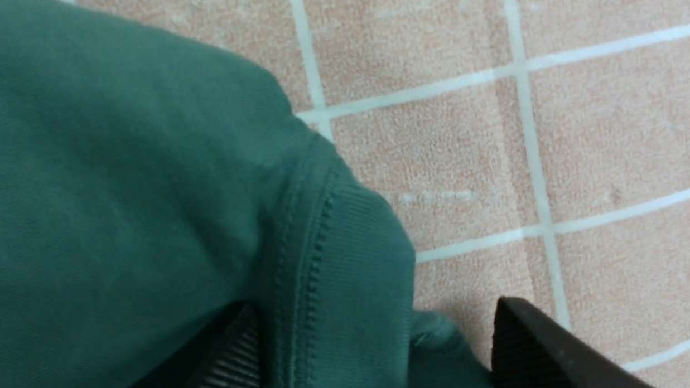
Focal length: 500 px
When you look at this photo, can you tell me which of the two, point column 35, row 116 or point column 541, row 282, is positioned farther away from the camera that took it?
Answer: Point column 541, row 282.
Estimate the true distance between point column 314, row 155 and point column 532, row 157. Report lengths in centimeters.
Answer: 5.3 cm.
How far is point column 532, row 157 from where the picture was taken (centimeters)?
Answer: 12.1 cm.
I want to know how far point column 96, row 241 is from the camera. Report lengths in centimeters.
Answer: 10.6 cm.
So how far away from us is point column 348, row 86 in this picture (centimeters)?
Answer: 11.6 cm.
